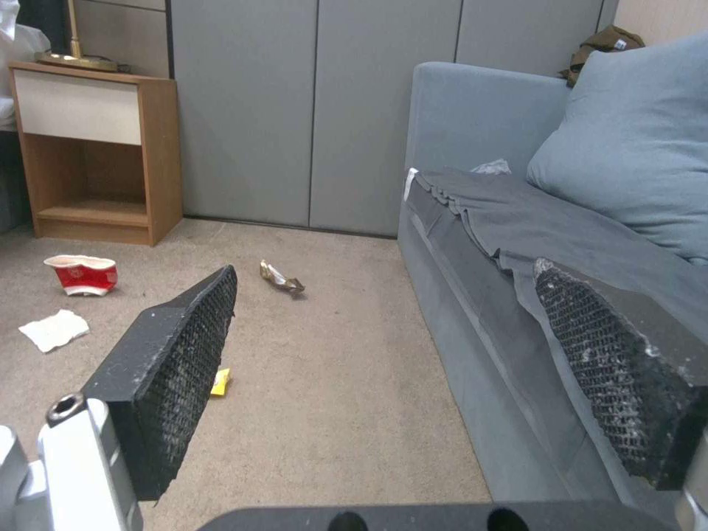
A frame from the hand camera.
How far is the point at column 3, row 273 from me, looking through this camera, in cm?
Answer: Roughly 100.0 cm from the viewpoint.
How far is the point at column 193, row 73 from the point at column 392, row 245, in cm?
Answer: Looks like 95.2 cm.
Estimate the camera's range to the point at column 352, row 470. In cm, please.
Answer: I'd say 64.4 cm.
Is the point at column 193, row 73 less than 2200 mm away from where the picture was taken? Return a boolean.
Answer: True
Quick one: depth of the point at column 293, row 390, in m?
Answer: I'd say 0.784 m.
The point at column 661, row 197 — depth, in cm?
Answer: About 74.9 cm.
